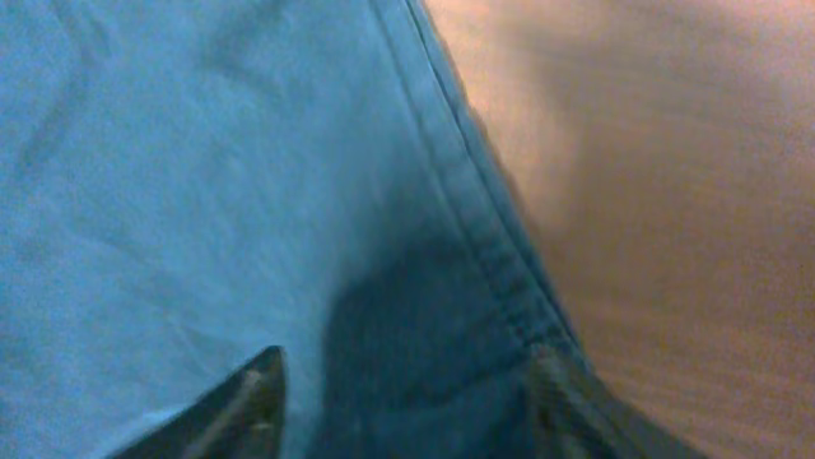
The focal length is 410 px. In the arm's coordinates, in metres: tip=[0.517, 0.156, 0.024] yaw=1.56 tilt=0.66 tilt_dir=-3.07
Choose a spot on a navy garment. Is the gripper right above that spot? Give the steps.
Navy garment: at (256, 204)
Going straight down, the gripper lands at: (410, 367)
Error right in the image: about -0.051 m
Error up in the image: about 0.051 m
Image right, in the arm's axes = (cos(yaw), sin(yaw)) = (cos(1.56), sin(1.56)) = (0.011, 1.000)
Image up, in the arm's axes = (-sin(yaw), cos(yaw)) = (-1.000, 0.011)
Move = error right * image right + error up * image up = -0.051 * (0.011, 1.000) + 0.051 * (-1.000, 0.011) = (-0.052, -0.050) m
Target = tip + move = (0.517, 0.156) + (-0.052, -0.050) = (0.465, 0.106) m
Length of the move = sqrt((-0.052)^2 + (-0.050)^2) = 0.072 m
Lined up (within 0.02 m)? 0.072 >= 0.02, so no
